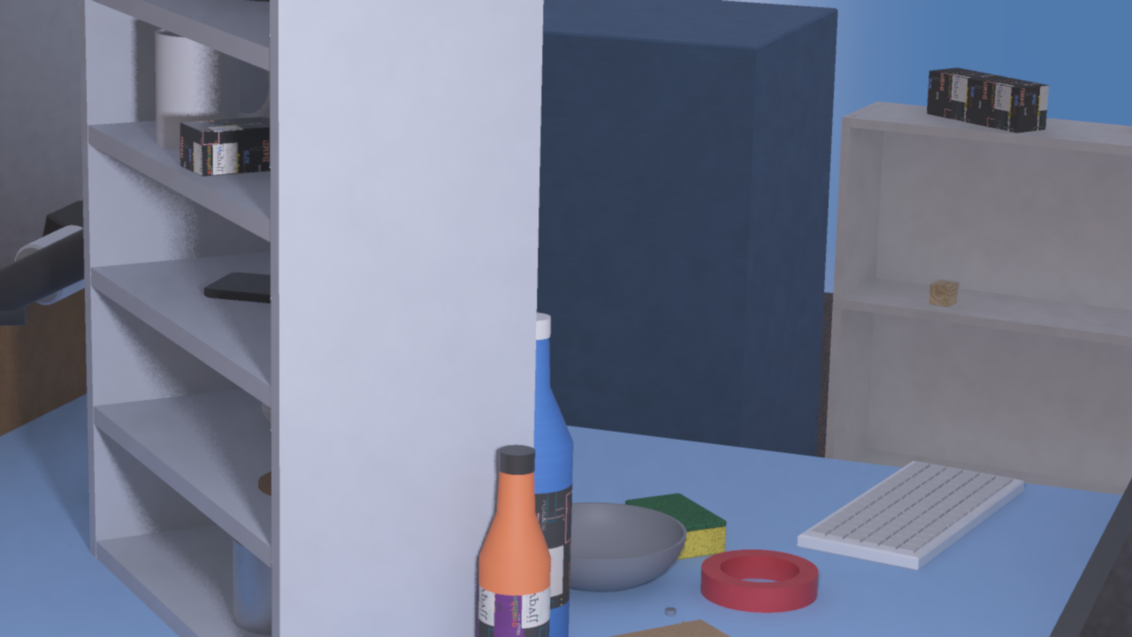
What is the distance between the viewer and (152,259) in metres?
2.57

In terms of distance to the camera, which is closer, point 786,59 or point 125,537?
point 125,537

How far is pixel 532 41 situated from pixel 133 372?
2.077 ft

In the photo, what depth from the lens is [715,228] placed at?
4.89 meters

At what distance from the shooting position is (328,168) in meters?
2.11

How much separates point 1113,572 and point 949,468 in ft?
2.48

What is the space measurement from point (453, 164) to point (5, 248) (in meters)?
4.61

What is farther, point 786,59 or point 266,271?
point 786,59

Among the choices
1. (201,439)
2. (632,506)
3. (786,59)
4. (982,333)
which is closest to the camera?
(201,439)

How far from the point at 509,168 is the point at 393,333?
0.542ft

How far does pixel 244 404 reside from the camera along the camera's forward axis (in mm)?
2592

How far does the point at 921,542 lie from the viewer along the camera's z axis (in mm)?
2666

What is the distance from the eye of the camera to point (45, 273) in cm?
277.0

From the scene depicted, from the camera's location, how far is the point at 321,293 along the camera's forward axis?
2.14 m

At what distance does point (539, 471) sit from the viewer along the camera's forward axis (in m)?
2.35

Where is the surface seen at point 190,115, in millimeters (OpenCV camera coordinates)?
(-335, -181, 2388)

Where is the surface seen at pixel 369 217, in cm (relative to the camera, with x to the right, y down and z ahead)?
(-15.7, -8.1, 214.0)
